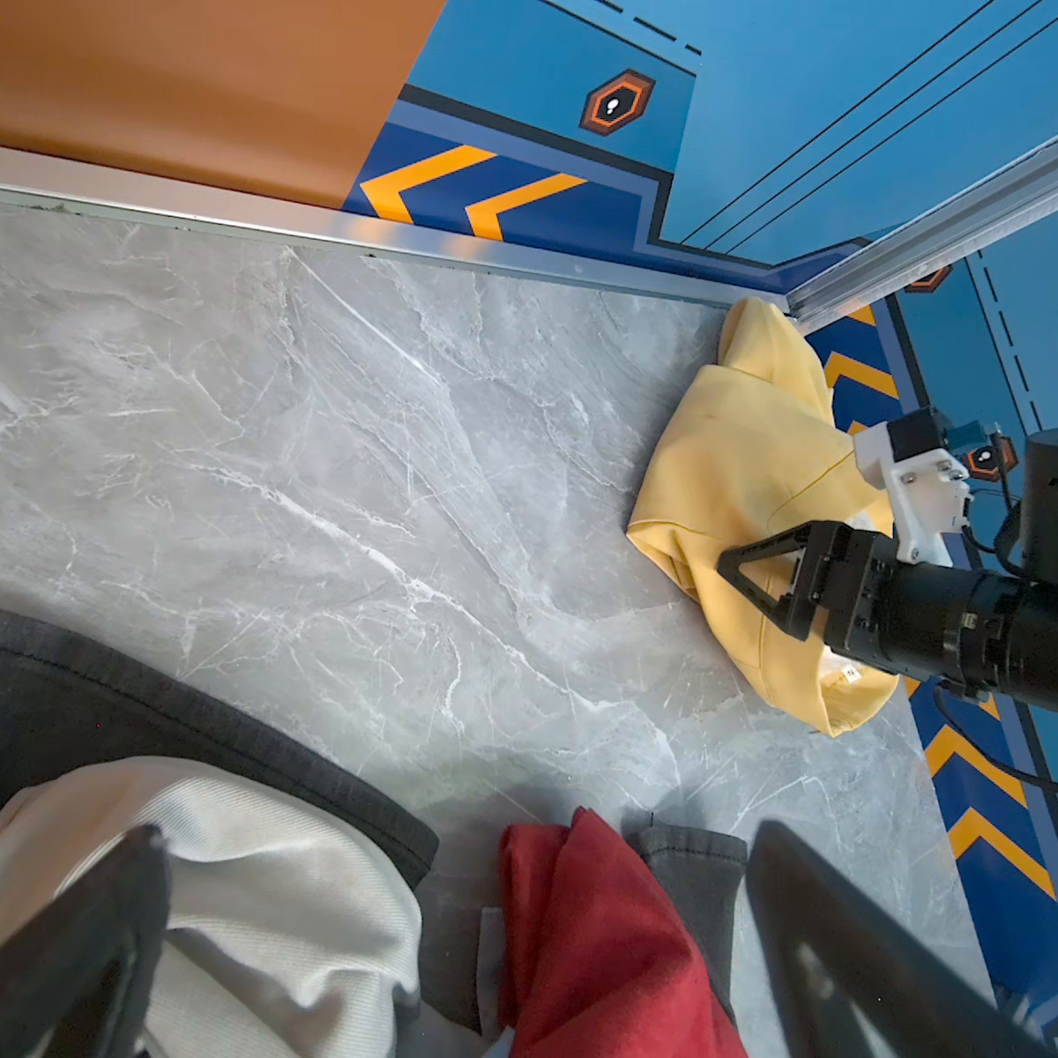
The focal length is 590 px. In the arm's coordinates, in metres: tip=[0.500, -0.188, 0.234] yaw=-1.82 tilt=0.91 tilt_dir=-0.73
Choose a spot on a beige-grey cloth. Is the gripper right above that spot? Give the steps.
Beige-grey cloth: pixel (286, 972)
Where the gripper would land: (248, 786)
Offset right in the picture ≈ 0.015 m
Offset up in the picture ≈ -0.053 m
Picture right, in the arm's axes = (cos(yaw), sin(yaw)) = (cos(-1.82), sin(-1.82)) = (-0.247, -0.969)
Picture up, in the arm's axes = (-sin(yaw), cos(yaw)) = (0.969, -0.247)
Move = offset right * picture right + offset up * picture up = 0.015 * (-0.247, -0.969) + (-0.053) * (0.969, -0.247) = (-0.055, -0.001) m
Target = tip + move = (0.500, -0.188) + (-0.055, -0.001) = (0.445, -0.189) m
Length of the move = sqrt((-0.055)^2 + (-0.001)^2) = 0.055 m
Lined up (within 0.02 m)? 0.055 >= 0.02, so no
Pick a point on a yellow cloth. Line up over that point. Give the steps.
Yellow cloth: pixel (750, 472)
Where the gripper would land: (248, 786)
Offset right in the picture ≈ 0.338 m
Offset up in the picture ≈ 0.181 m
Picture right, in the arm's axes = (cos(yaw), sin(yaw)) = (cos(-1.82), sin(-1.82)) = (-0.247, -0.969)
Picture up, in the arm's axes = (-sin(yaw), cos(yaw)) = (0.969, -0.247)
Move = offset right * picture right + offset up * picture up = 0.338 * (-0.247, -0.969) + 0.181 * (0.969, -0.247) = (0.092, -0.372) m
Target = tip + move = (0.500, -0.188) + (0.092, -0.372) = (0.592, -0.560) m
Length of the move = sqrt(0.092^2 + (-0.372)^2) = 0.383 m
Lined up before the move (within 0.02 m)? 0.383 >= 0.02, so no
